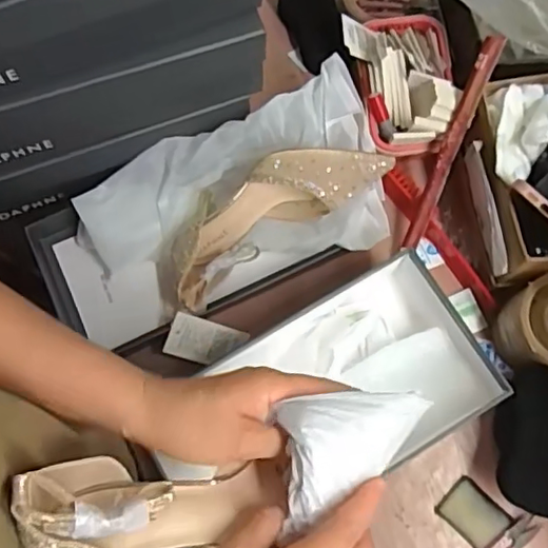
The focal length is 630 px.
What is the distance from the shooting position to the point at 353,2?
0.740 metres

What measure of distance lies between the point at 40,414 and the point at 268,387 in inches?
5.43

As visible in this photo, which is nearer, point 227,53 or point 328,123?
point 227,53

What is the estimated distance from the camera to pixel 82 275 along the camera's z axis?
69.0cm

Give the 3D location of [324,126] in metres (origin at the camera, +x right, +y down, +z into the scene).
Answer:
(0.050, -0.148, 0.630)

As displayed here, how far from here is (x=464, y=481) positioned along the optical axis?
0.612m

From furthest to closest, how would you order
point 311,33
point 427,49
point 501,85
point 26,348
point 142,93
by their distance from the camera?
point 311,33 > point 427,49 > point 501,85 > point 142,93 > point 26,348

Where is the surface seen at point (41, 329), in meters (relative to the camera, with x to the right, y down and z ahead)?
(-0.146, 0.035, 0.397)

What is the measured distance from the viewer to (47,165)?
1.997 ft

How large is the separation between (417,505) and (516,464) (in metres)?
0.102

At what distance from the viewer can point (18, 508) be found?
1.025 feet

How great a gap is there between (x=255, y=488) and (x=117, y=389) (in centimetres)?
10.8

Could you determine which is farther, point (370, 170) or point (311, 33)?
point (311, 33)

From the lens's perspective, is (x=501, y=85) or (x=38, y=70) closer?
(x=38, y=70)

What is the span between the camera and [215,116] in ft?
2.093

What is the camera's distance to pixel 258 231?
25.41 inches

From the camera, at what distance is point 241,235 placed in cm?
64.5

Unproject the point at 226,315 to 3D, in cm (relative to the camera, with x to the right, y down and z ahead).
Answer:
(-5.0, 4.3, 66.0)

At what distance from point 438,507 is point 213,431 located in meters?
0.321

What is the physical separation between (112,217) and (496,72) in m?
0.403

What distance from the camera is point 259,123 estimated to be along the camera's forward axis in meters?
0.619

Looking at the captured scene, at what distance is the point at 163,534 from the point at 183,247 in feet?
0.979

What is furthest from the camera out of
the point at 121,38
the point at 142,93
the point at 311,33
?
the point at 311,33
